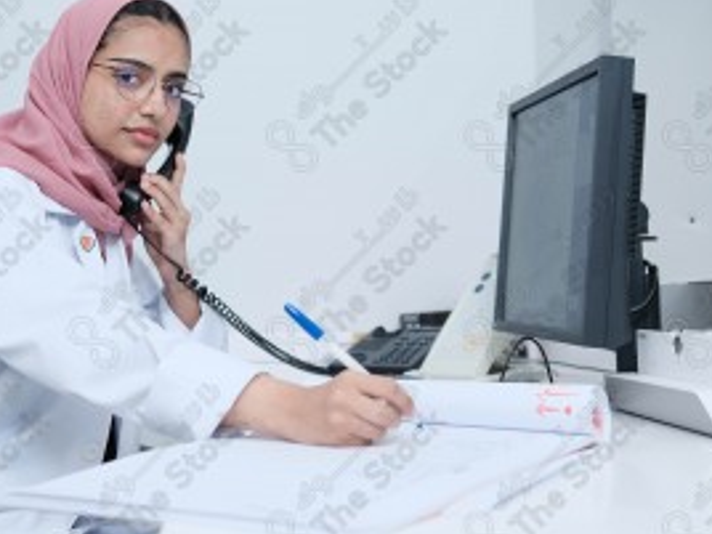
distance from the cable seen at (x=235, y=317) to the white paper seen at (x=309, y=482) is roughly 0.66 m
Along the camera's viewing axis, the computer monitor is 1.18 m out.
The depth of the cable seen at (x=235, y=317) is 1.55 m.
